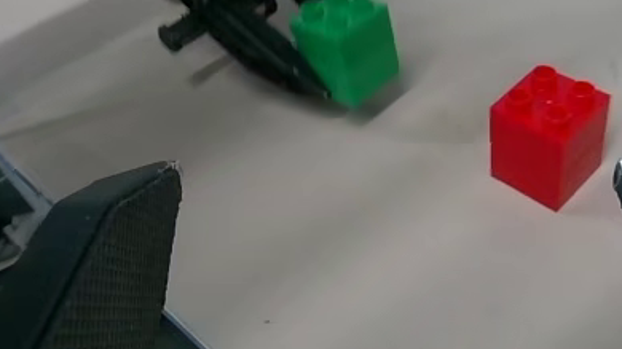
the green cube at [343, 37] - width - 3.8cm.
